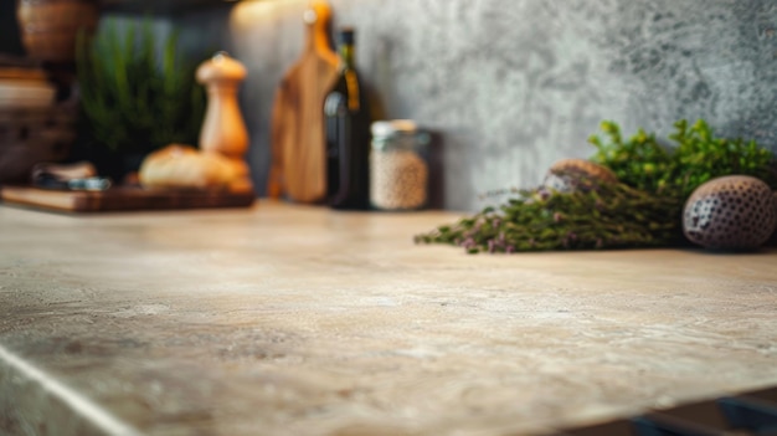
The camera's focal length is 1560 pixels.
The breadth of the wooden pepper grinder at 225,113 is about 0.06 metres.
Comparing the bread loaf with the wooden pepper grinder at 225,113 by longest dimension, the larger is the wooden pepper grinder.
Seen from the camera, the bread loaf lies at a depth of 2.55 metres.
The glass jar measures 0.09 metres across.
